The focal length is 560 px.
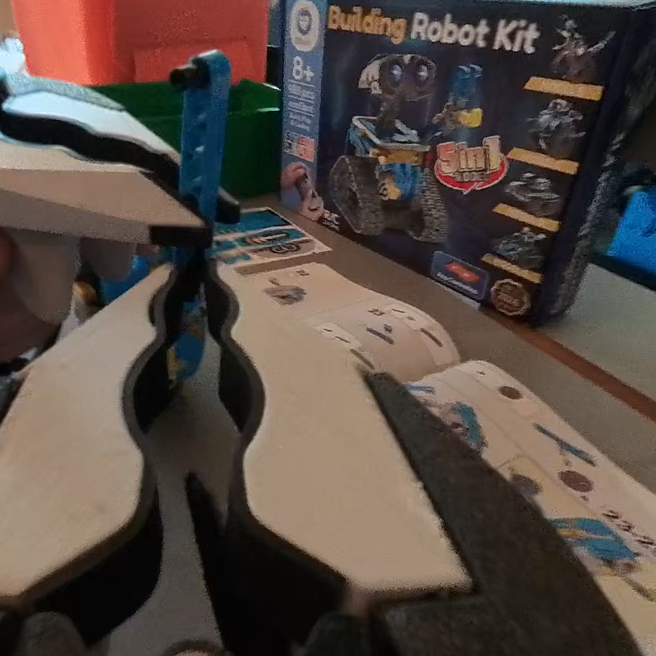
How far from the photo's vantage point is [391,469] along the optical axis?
0.268 feet

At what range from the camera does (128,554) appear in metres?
0.066

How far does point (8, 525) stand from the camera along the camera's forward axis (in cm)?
6.3

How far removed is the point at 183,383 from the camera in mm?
361

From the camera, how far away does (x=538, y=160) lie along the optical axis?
1.430 feet

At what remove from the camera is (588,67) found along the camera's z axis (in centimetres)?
39.2

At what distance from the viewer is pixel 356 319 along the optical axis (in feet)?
1.401
